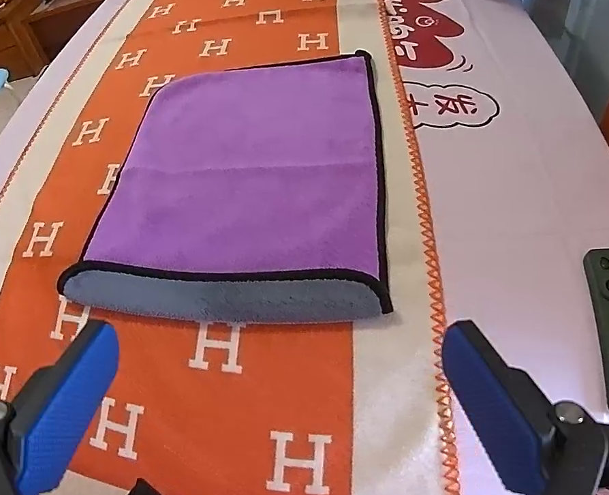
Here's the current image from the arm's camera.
pixel (547, 274) z distance from camera	0.329 metres
farther from camera (pixel (242, 48) vs pixel (80, 383))	pixel (242, 48)
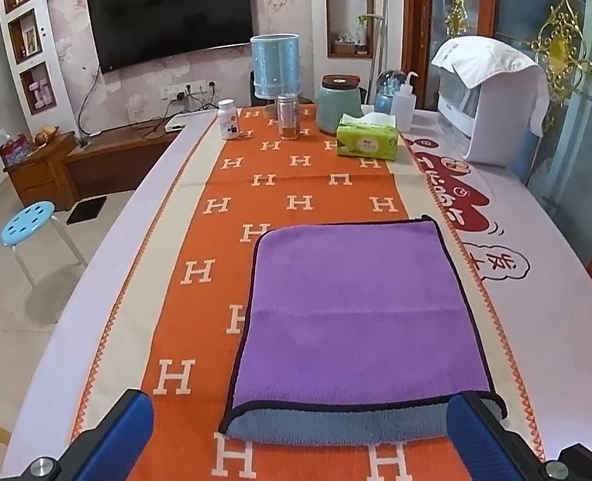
pixel (225, 109) z distance from camera	0.838 metres
farther from camera (pixel (449, 82) vs pixel (383, 290))	pixel (449, 82)
